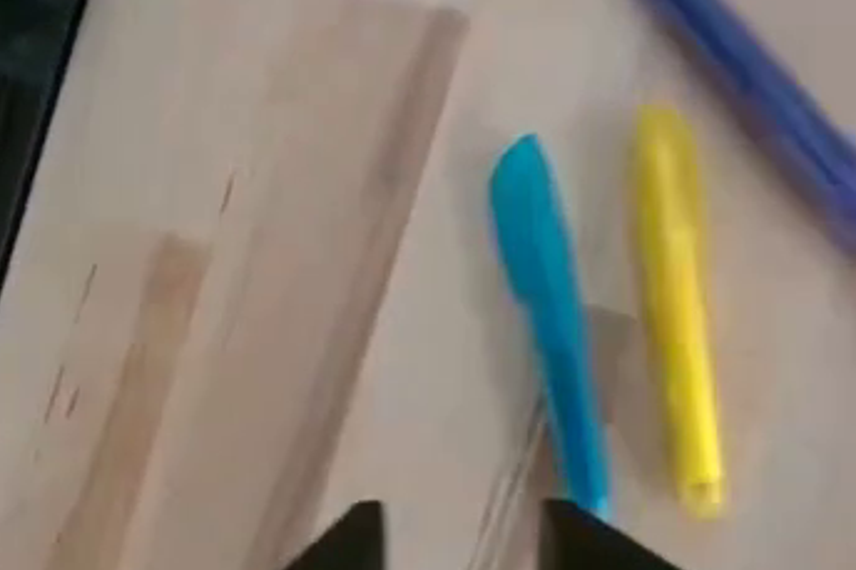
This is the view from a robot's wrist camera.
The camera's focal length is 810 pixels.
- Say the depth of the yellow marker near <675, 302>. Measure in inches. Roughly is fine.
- about 7 inches
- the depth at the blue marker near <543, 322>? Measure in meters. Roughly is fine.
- about 0.18 meters
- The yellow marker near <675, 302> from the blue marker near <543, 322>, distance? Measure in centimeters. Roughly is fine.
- about 3 centimeters
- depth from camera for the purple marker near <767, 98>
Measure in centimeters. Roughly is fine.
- about 17 centimeters
